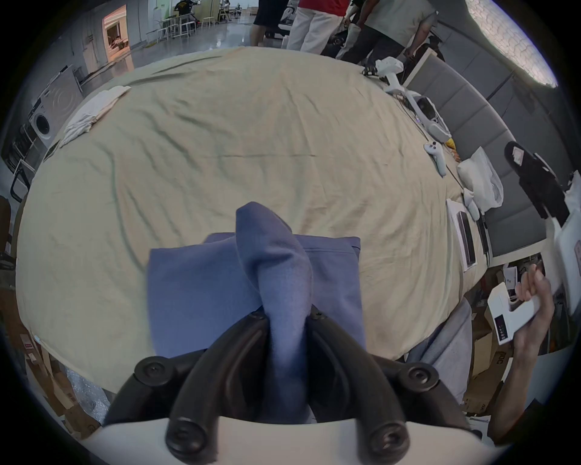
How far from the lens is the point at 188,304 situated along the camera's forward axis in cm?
13.2

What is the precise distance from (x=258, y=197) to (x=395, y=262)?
0.709ft

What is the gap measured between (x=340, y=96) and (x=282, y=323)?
1.668 feet

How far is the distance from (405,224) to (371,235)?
0.090 meters

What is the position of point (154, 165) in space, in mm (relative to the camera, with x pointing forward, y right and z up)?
(178, -192, 96)

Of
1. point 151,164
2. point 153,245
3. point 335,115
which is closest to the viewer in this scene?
point 153,245

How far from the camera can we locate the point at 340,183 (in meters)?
0.241

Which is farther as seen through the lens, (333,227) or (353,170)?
(353,170)

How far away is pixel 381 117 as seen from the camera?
367mm

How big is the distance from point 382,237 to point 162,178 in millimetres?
322

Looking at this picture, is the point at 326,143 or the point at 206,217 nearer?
the point at 206,217

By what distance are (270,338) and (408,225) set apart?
0.948 ft

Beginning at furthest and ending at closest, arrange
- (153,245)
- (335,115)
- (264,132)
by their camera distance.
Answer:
(335,115) > (264,132) > (153,245)

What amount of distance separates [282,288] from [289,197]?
0.467ft

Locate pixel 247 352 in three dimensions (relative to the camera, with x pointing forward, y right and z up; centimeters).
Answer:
(6.2, -1.9, -5.3)

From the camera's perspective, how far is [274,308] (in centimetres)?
8.9

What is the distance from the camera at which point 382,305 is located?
202 mm

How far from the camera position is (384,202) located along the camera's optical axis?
0.255 m

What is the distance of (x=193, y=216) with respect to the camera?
17.5 centimetres

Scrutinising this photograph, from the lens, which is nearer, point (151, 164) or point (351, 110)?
point (151, 164)

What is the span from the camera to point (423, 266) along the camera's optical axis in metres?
0.242

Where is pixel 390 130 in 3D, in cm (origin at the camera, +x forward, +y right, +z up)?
(35.3, 26.5, 27.4)

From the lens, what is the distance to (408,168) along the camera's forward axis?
316mm
